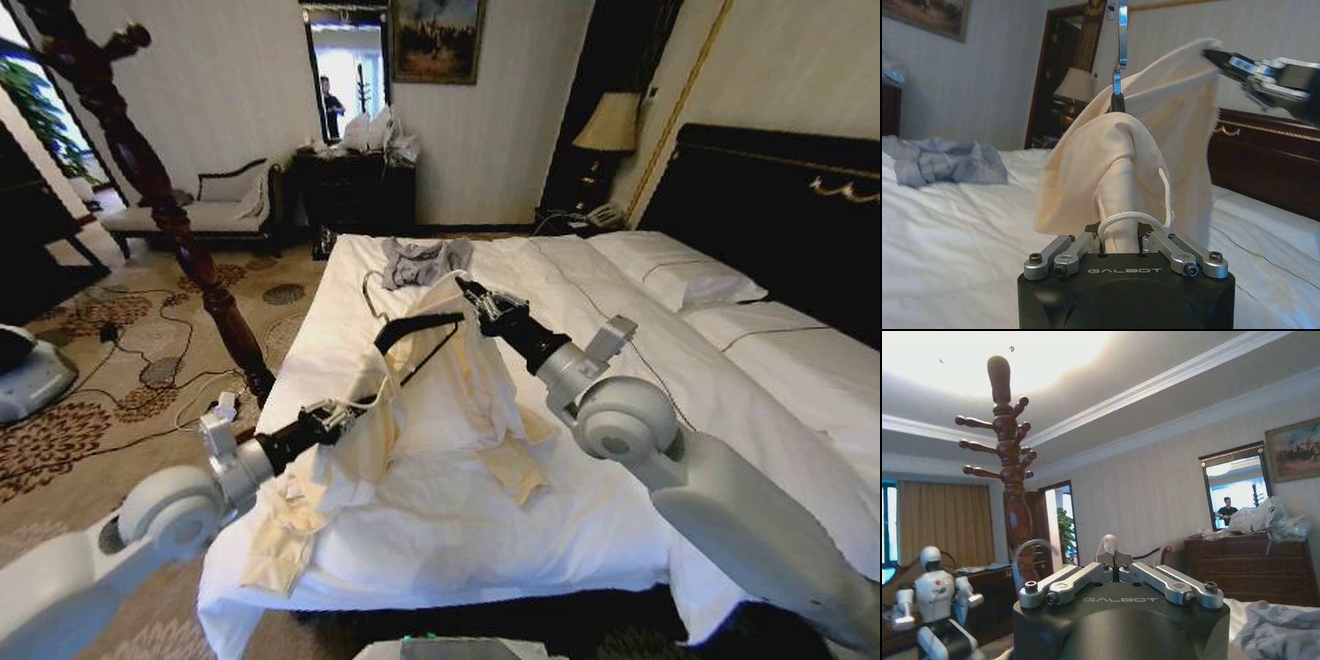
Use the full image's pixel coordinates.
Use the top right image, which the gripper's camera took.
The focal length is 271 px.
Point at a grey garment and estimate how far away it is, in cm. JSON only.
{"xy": [944, 161], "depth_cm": 99.4}
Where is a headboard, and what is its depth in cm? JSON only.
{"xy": [1265, 165], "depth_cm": 169.3}
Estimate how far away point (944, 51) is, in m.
2.97
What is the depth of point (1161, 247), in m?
0.16
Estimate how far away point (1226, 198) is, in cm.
152.1
